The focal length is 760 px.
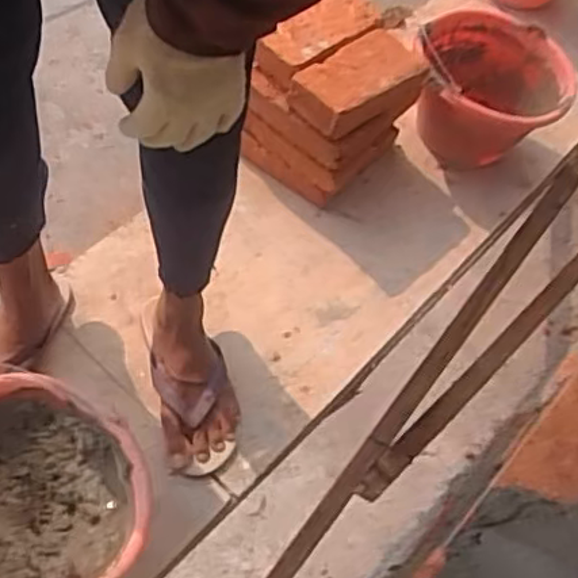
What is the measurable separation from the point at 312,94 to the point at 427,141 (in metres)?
0.323

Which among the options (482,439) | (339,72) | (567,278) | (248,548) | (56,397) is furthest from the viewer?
(482,439)

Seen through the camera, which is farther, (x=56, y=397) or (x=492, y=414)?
(x=492, y=414)

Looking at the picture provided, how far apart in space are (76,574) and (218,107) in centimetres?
45.4

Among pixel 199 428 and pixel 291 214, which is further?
pixel 291 214

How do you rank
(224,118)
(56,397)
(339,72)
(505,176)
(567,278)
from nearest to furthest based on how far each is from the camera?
1. (224,118)
2. (56,397)
3. (339,72)
4. (505,176)
5. (567,278)

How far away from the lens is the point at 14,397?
2.635 feet

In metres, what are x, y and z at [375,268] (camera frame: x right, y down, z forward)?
(0.129, -0.031, 1.165)

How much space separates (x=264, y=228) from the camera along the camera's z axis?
1.141 m

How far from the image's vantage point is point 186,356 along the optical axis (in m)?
0.949

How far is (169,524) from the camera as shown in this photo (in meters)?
0.898

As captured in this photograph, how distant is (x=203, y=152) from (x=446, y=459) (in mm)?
1822

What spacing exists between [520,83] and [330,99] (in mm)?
399

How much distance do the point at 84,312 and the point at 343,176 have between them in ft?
1.364

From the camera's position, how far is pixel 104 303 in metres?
1.048

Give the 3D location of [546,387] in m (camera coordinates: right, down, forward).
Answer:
(0.769, 0.295, 2.399)

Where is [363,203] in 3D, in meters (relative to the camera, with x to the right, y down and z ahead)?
(0.118, -0.138, 1.238)

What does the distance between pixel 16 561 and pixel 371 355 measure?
1.746 feet

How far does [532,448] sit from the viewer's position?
52.9 centimetres

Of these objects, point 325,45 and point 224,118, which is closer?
point 224,118

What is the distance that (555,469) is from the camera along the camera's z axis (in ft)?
1.699

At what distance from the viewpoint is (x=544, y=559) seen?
1.499 feet

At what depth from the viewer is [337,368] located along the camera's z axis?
1.051m
